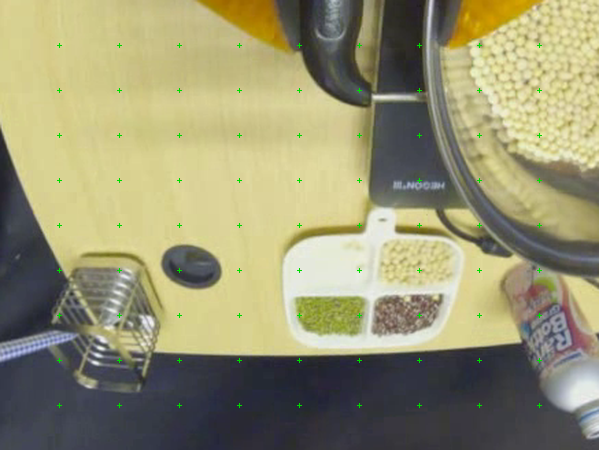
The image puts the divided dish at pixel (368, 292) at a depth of 15.3 inches.
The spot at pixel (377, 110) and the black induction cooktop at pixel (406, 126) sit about 0.8 inches from each other.
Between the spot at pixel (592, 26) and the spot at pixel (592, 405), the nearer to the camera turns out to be the spot at pixel (592, 26).
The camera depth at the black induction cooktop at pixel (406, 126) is 9.6 inches.
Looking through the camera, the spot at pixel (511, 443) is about 17.9 inches away.
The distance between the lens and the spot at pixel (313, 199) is 13.0 inches.
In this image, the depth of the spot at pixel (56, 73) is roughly 10.3 inches.
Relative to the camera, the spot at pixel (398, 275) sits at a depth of 14.9 inches.
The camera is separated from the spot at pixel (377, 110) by 9.3 inches.
